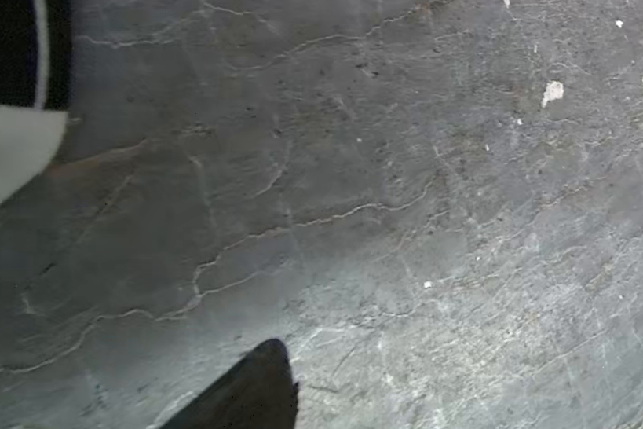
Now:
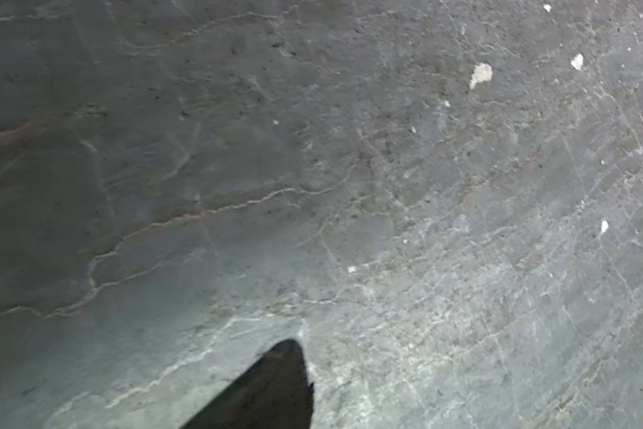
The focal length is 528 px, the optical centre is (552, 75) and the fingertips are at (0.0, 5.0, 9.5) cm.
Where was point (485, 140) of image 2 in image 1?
[556, 158]
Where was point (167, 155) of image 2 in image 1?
[262, 171]
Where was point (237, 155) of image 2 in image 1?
[324, 172]
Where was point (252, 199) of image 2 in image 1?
[337, 213]
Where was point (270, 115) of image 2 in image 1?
[354, 133]
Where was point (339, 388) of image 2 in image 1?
[415, 401]
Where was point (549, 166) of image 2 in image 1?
[620, 185]
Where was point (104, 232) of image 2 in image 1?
[207, 242]
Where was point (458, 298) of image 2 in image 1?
[528, 316]
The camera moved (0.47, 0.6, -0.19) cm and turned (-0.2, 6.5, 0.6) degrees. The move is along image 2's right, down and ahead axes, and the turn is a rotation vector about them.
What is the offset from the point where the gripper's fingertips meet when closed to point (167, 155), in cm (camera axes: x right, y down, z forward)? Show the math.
In image 1: (262, 171)
Lens distortion: small
Corrected for the turn = (262, 171) rotated by (0.2, -6.5, -0.6) degrees = (180, 180)
Shift in y = 180 − 155 = 25 px
Pixels from centre = 180 − 75 = 105 px
Depth = (focal length × move down − pixels from centre × move ahead) ÷ shift = (528 × 0.6 − 105 × (-0.19)) ÷ 25 = (316.8 − (-19.95)) ÷ 25 = 336.75 ÷ 25 = 13.5 cm
Right of the camera ≈ -9.9 cm
Down from the camera ≈ 1.9 cm
Offset = (right, down, depth) − fingertips = (-9.9, 1.9, 13.5) − (0.0, 5.0, 9.5) = (-9.9, -3.1, 4.0) cm
Between the fingers? no
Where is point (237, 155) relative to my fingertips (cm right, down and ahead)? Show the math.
In image 1: (324, 172)
Lens distortion: small, but non-square pixels can throw off triangulation
Estimated depth ≈ 15.4 cm
Right of the camera = (x − centre x) × depth ÷ focal length = (237 − 552) × 15.4 ÷ 528 = -9.2 cm
Down from the camera = (y − centre y) × depth ÷ focal length = (155 − 75) × 15.4 ÷ 528 = 2.3 cm
Offset = (right, down, depth) − fingertips = (-9.2, 2.3, 15.4) − (0.0, 5.0, 9.5) = (-9.2, -2.7, 5.9) cm
Between the fingers? no
